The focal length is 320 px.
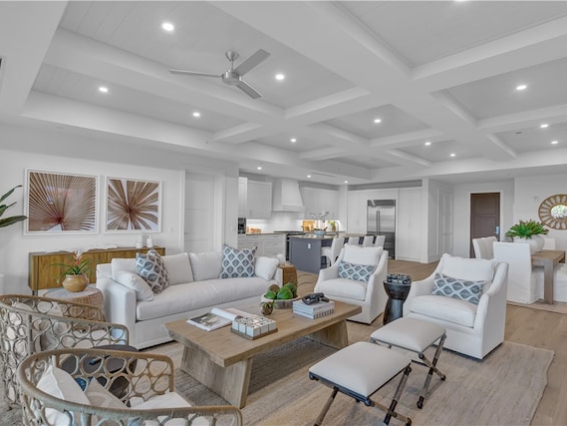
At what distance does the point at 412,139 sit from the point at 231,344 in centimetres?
487

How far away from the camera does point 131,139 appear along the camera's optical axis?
4959 mm

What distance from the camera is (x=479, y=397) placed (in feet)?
8.03

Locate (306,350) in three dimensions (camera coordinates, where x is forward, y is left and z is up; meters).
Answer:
(3.18, -0.22, -1.35)

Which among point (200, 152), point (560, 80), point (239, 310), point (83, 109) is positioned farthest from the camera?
point (200, 152)

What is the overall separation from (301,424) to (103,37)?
134 inches

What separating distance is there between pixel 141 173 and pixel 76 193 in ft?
3.59

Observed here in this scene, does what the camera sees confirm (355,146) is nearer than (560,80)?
No

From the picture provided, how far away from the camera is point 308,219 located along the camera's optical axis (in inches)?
425

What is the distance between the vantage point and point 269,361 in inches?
115

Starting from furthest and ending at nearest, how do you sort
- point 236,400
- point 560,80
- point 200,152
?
point 200,152, point 560,80, point 236,400

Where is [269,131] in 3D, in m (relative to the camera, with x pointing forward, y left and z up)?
(5.04, 0.22, 1.28)

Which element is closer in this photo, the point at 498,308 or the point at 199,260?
the point at 498,308

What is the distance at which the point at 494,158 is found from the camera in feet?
22.8

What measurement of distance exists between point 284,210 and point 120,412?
342 inches

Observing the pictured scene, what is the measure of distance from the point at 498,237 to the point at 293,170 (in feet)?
21.0

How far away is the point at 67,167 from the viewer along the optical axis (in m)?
4.88

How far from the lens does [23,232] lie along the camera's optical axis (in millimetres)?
4507

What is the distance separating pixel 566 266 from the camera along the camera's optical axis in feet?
20.0

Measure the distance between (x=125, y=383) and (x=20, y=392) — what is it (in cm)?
75

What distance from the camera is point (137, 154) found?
560 centimetres

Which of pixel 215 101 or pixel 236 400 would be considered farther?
pixel 215 101

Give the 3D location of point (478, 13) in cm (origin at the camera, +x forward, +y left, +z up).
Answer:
(243, -144, 147)
